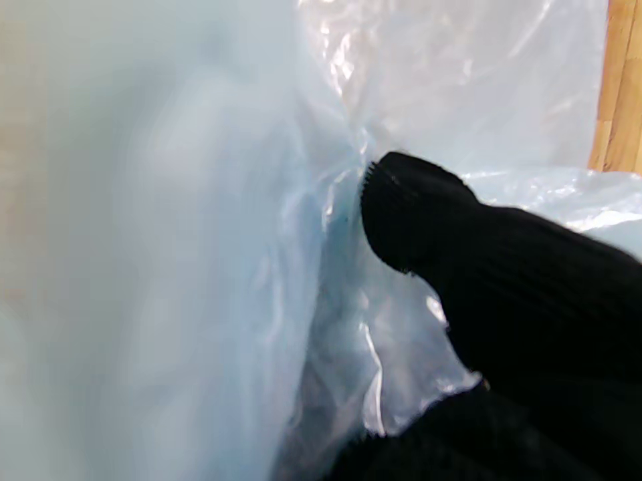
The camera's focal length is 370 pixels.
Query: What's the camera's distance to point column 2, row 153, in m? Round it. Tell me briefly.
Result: The distance between the lens and point column 2, row 153 is 0.13 metres.
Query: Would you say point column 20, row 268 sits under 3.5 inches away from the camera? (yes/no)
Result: no
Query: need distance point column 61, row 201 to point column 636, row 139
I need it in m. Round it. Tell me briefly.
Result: Between point column 61, row 201 and point column 636, row 139, the distance is 0.51 metres.
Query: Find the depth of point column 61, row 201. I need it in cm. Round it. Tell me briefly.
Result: Point column 61, row 201 sits 13 centimetres from the camera.
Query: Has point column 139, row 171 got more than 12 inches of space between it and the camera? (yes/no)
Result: no
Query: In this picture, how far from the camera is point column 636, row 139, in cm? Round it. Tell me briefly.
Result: Point column 636, row 139 appears at a camera distance of 38 centimetres.
